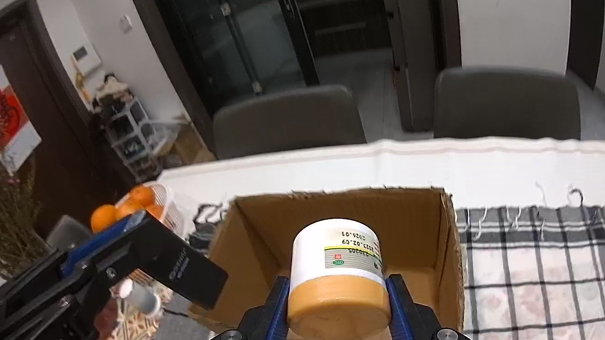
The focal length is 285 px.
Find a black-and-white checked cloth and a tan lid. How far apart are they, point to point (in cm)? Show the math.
Black-and-white checked cloth: at (553, 260), depth ≈ 30.9 cm
Tan lid: at (338, 309), depth ≈ 9.2 cm
Offset across the image ≈ 30.6 cm
Depth offset = 30.9 − 9.2 = 21.7 cm
Total distance = √(offset across the image² + depth offset²) = √(30.6² + 21.7²) = 37.5 cm
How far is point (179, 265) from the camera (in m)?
0.140
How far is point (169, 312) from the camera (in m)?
0.396
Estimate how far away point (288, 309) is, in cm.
9.9
